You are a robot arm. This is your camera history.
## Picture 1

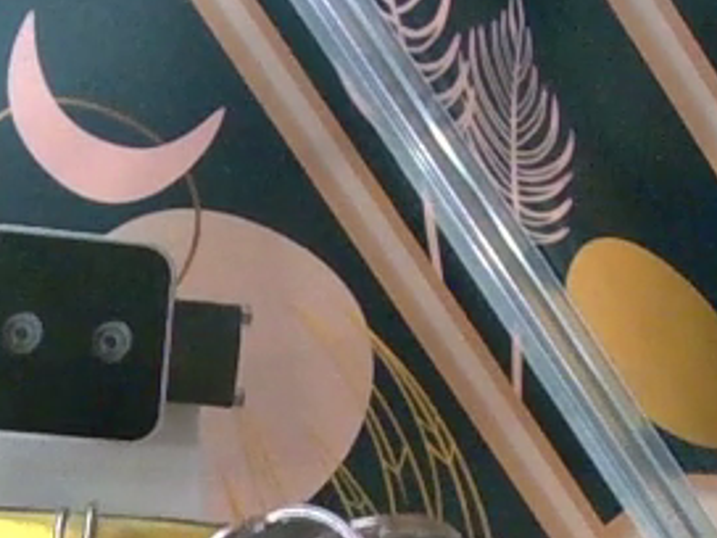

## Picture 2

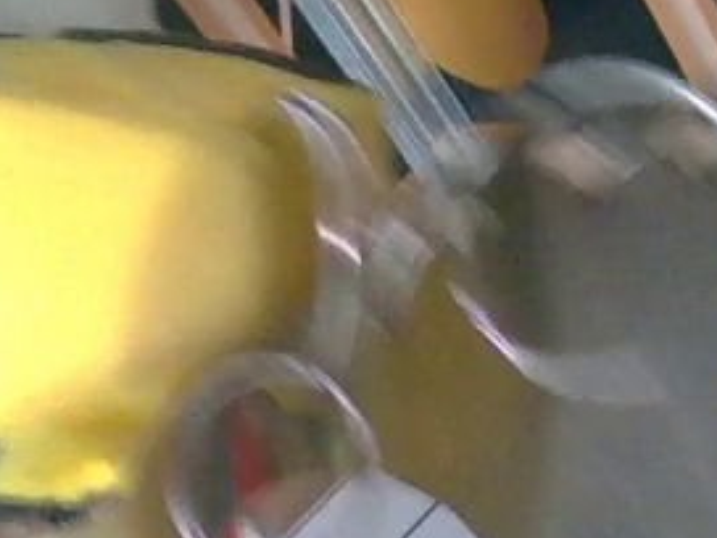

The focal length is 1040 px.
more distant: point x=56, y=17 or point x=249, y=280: point x=56, y=17
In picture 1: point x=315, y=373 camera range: 80.6 centimetres
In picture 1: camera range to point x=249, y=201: 81.3 centimetres
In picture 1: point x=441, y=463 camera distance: 82.4 centimetres
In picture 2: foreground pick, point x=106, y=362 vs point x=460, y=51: point x=106, y=362
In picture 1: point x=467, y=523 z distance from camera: 82.3 centimetres
